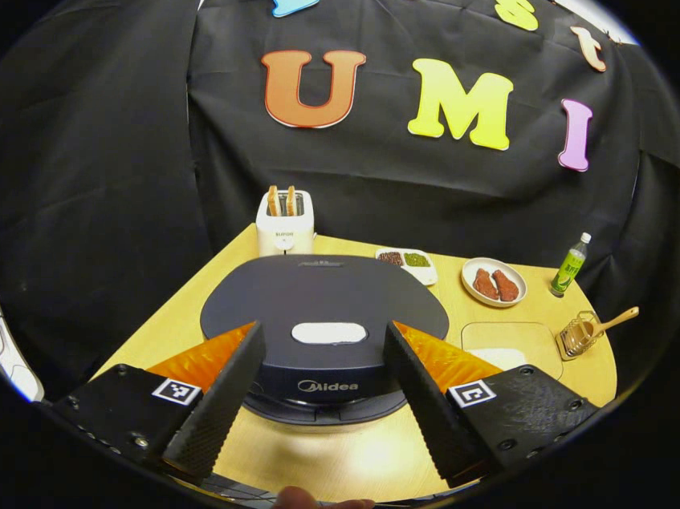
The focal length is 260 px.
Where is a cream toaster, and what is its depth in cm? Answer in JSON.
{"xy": [285, 224], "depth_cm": 46.7}
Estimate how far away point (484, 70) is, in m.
0.54
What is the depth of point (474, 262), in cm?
57.3
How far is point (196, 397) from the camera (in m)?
0.06
